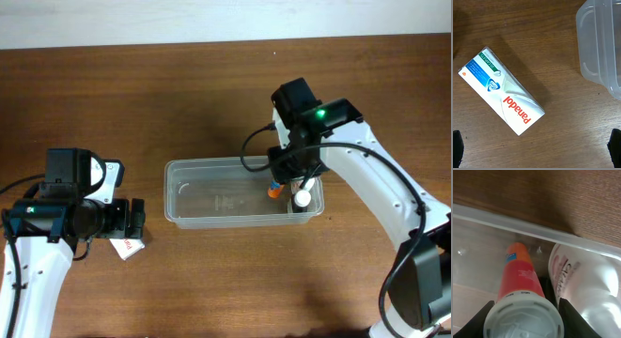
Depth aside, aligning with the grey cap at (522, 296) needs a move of 0.0 inches right and 0.9 inches up.
